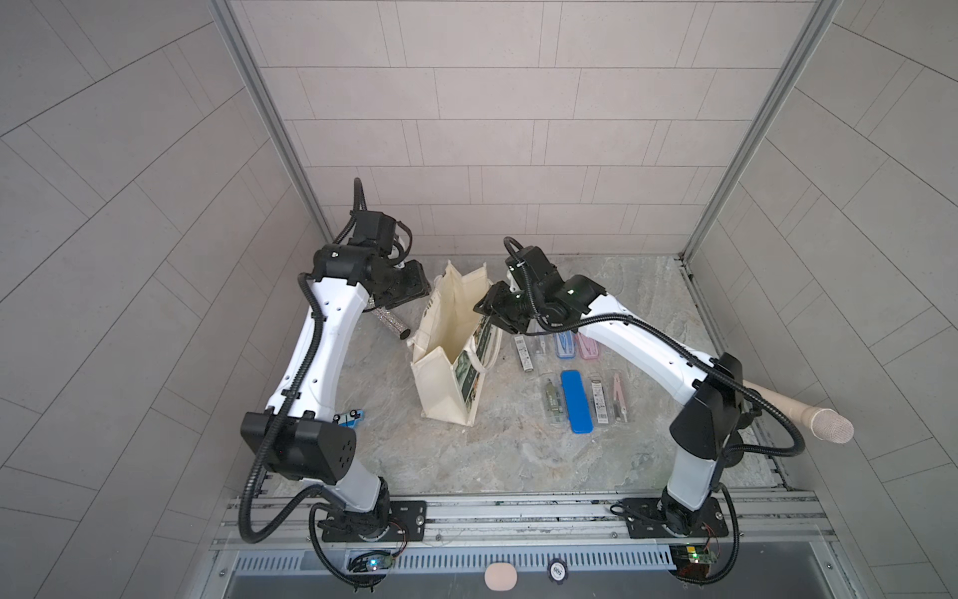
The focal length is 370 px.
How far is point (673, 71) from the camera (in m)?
0.825
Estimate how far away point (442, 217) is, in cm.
113.4
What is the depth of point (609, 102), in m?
0.882
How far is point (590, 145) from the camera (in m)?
0.956
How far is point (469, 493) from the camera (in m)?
0.775
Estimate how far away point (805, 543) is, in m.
0.715
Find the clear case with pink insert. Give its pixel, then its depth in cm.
(620, 407), 88.1 cm
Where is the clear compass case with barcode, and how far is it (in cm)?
(599, 389), 90.3 cm
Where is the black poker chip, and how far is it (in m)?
(557, 570), 0.683 m
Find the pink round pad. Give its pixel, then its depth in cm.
(501, 577), 66.1 cm
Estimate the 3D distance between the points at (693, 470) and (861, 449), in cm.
37.9
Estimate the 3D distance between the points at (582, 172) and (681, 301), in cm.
48.6
